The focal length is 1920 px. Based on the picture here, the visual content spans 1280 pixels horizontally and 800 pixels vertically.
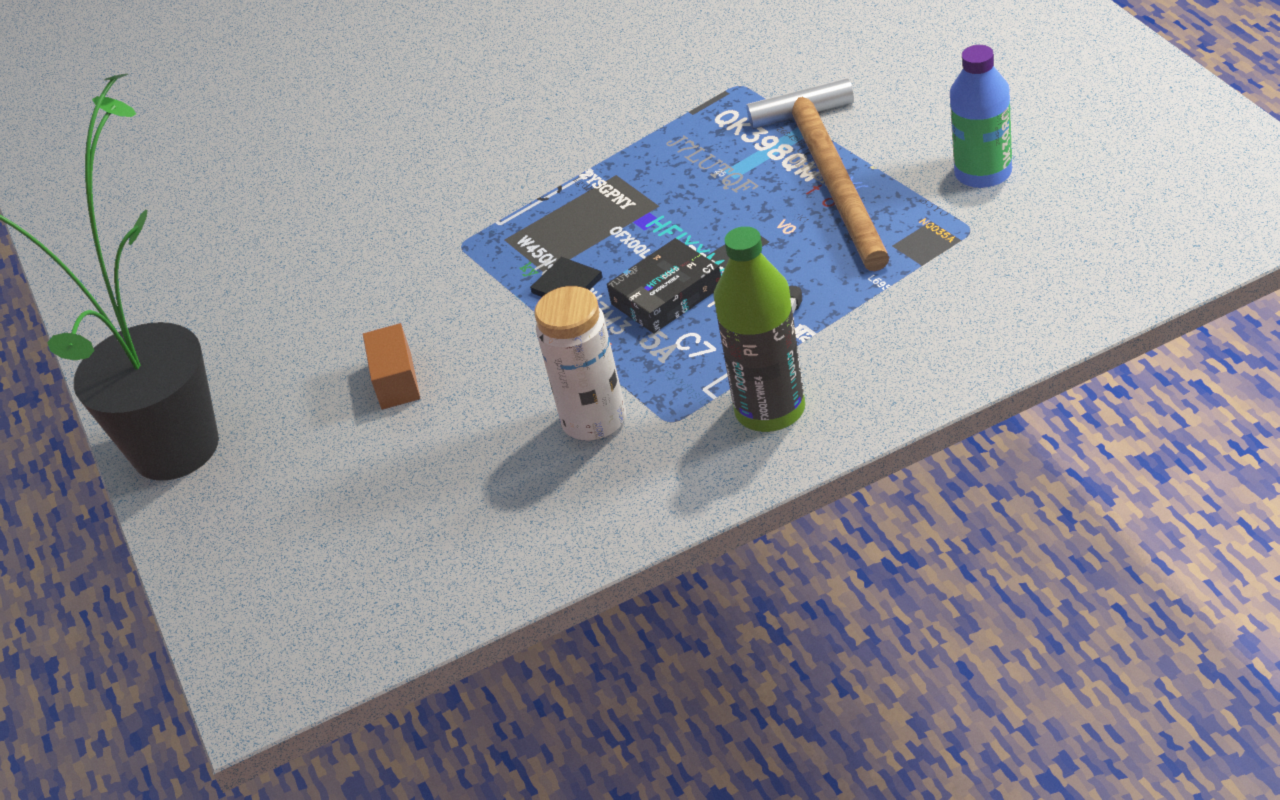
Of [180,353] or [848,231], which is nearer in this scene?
[180,353]

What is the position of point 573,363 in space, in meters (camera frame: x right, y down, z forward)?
(-0.057, -0.031, 1.651)

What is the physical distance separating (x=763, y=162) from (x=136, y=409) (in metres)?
0.687

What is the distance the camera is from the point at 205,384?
174.8 cm

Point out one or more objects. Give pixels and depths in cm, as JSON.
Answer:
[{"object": "jar", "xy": [579, 363], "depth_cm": 165.1}, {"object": "block", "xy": [391, 366], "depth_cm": 178.1}]

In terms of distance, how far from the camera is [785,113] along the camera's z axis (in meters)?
2.005

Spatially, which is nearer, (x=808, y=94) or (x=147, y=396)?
(x=147, y=396)

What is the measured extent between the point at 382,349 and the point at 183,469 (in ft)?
0.702

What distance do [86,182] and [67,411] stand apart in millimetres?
1531

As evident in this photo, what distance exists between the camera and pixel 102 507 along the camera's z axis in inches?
114.35

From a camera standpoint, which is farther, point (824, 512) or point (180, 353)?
point (824, 512)

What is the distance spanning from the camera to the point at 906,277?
5.947 feet

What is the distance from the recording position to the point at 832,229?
6.170 ft

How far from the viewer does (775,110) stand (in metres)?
2.002

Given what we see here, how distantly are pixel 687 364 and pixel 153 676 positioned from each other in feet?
3.934

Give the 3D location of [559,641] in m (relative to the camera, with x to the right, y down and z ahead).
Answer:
(-0.108, 0.324, 2.571)

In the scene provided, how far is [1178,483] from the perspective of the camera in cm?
259.3

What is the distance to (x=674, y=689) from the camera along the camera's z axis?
2.482 metres
